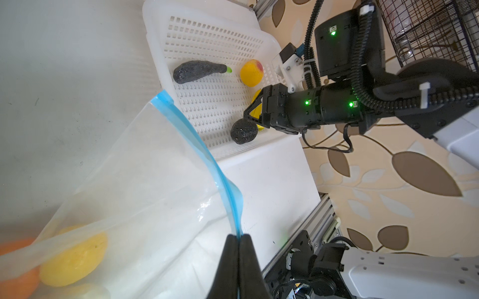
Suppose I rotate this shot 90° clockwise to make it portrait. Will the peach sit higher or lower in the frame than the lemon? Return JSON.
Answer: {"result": "lower"}
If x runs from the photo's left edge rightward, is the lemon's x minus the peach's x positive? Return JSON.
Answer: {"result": "no"}
